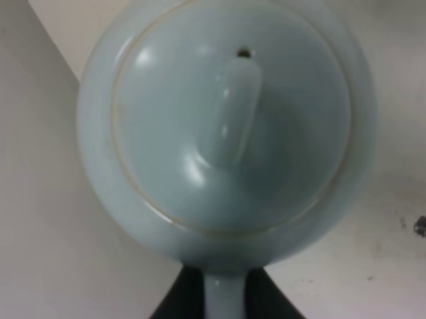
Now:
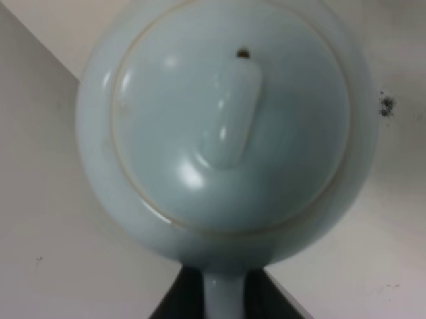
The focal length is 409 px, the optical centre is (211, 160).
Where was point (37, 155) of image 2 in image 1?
out of view
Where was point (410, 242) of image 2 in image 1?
[330, 240]
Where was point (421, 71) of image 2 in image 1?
[385, 64]
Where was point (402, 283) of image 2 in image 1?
[312, 281]
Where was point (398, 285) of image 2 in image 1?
[308, 282]
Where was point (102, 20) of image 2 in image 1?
out of view
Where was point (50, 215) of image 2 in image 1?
out of view
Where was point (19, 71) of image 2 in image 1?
out of view
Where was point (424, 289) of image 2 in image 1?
[333, 290]
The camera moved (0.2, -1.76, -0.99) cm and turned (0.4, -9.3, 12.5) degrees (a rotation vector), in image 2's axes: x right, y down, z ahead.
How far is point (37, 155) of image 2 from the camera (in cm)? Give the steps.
Same point in image 1: out of view, so can't triangulate
Estimated depth ≈ 35.7 cm
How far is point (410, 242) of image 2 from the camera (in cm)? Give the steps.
Same point in image 1: (330, 240)
Lens distortion: small
Without the rotation = (330, 240) rotated by (-0.4, 9.3, -12.5) degrees = (422, 211)
Parallax in y = 211 - 242 = -31 px
Pixels from centre = 211 - 160 = 51 px
Depth = (focal length × move down - pixels from centre × move ahead) / parallax = (409 × (-1.76) - 51 × (-0.99)) / (-31) = (-719.84 - (-50.49)) / (-31) = -669.35 / (-31) = 21.6 cm
